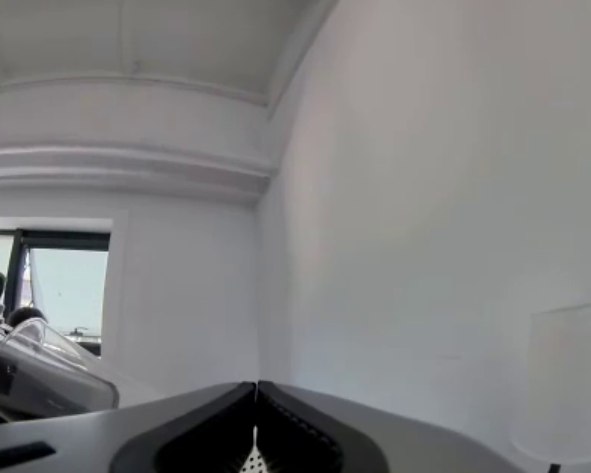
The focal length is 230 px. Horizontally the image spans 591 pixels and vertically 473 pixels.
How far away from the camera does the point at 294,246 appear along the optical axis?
112.8 cm

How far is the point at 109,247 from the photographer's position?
119.1cm

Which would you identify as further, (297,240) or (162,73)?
(162,73)

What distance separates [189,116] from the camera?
1.707 metres

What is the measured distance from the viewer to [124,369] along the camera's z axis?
3.236 ft

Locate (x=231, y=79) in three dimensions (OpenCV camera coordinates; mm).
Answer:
(-560, -1528, 1955)

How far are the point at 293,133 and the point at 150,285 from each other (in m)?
1.267

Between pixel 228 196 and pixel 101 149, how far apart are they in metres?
0.879

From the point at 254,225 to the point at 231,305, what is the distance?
2.074 ft

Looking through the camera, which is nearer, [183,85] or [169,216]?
[169,216]

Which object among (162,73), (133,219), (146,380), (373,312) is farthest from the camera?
(162,73)

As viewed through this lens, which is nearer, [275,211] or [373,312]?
[373,312]

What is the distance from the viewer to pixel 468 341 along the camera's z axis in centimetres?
38.7

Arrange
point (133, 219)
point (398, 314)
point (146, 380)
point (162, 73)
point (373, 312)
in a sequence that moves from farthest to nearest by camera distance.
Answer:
point (162, 73) → point (133, 219) → point (146, 380) → point (373, 312) → point (398, 314)

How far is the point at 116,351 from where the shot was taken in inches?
39.53

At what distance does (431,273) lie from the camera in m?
0.498

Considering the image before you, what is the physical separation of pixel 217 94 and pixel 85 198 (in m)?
1.479

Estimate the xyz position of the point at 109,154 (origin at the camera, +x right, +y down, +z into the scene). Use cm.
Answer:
(-102.0, -50.7, 102.2)

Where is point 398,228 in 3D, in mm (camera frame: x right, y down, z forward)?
(277, -27, 602)

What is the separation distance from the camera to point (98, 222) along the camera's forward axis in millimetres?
1246

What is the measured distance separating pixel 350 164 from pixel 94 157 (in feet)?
4.469

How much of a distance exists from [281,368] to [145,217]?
1316mm

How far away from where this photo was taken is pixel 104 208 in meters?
1.250
